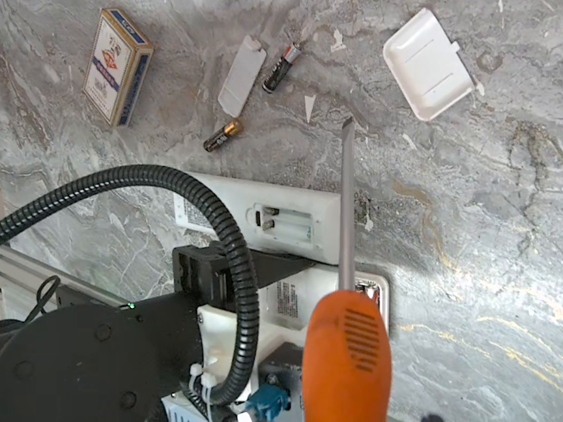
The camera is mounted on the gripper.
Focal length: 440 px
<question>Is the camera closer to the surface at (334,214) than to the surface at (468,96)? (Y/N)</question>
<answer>N.</answer>
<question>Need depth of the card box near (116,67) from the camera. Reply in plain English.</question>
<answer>Maybe 43 cm.</answer>
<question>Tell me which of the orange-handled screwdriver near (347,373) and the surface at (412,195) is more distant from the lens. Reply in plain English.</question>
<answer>Farther: the surface at (412,195)</answer>
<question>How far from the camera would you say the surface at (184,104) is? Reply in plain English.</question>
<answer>About 41 cm from the camera.</answer>
